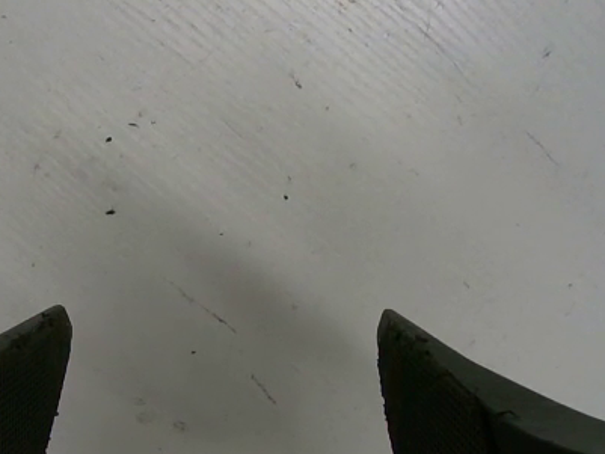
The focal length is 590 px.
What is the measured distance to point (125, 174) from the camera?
0.735 ft

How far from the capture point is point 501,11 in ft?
0.728

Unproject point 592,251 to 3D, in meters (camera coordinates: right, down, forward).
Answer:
(0.114, 0.010, 0.243)

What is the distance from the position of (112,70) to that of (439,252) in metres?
0.144

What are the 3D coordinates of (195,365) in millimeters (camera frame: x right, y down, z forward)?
(-45, 58, 242)

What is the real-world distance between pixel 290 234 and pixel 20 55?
4.79 inches

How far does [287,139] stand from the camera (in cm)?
22.6

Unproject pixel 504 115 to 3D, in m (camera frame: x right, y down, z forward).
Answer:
(0.075, -0.041, 0.230)

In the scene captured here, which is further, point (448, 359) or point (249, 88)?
point (249, 88)

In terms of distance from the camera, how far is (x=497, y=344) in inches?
9.80

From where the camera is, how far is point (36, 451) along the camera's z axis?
0.393ft

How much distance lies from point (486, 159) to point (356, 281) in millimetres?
68

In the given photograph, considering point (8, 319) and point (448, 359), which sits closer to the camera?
point (448, 359)

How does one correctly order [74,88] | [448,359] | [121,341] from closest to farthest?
[448,359] → [74,88] → [121,341]

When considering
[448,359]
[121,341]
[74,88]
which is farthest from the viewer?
[121,341]

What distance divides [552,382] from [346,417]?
0.088 m

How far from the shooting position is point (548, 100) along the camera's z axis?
0.753 feet

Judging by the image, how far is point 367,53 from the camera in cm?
22.2

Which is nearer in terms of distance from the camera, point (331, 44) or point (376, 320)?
point (331, 44)

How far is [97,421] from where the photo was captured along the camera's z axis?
24.5 centimetres

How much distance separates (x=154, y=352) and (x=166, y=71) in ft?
0.369

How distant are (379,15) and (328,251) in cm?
8.9

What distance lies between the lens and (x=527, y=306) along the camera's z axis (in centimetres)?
24.6
